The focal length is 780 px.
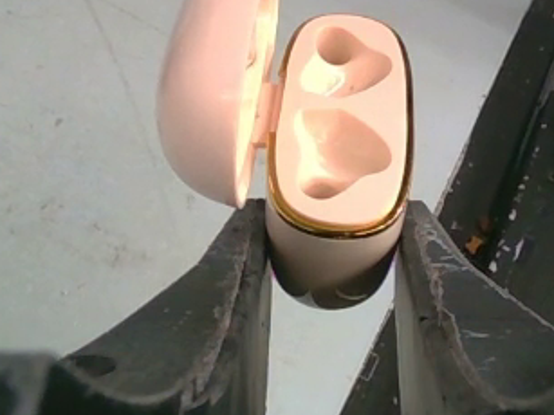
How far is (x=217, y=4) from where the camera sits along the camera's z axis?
11.9 cm

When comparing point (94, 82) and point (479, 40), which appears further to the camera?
point (479, 40)

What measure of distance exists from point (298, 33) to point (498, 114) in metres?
0.31

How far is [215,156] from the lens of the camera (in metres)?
0.11

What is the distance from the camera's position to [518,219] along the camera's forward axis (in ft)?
1.22

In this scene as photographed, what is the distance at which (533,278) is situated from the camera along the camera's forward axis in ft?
1.17

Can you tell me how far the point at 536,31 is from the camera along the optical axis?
46.3 centimetres

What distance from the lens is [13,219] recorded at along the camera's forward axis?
32.5 cm

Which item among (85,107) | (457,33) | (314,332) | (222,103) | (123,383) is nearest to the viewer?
(123,383)

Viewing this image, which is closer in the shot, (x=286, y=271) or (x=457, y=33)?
(x=286, y=271)

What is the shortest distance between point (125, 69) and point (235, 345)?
0.31 m

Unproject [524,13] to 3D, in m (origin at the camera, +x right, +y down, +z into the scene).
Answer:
(0.155, -0.121, 0.464)

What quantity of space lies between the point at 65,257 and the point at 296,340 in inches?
3.84

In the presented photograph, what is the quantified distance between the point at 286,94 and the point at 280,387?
0.20 m

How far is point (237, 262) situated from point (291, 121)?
25 mm

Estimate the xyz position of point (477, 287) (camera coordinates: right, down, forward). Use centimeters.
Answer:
(2.6, 1.0, 10.1)

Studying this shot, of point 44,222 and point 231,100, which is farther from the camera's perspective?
point 44,222

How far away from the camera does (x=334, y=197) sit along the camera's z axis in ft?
0.38

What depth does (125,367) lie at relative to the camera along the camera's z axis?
77 millimetres

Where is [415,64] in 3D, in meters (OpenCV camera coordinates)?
(0.077, -0.079, 0.419)

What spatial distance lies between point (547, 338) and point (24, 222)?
0.27m

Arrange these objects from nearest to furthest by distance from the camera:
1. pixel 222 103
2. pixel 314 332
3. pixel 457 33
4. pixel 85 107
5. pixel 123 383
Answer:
pixel 123 383, pixel 222 103, pixel 314 332, pixel 85 107, pixel 457 33

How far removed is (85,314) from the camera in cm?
31.0
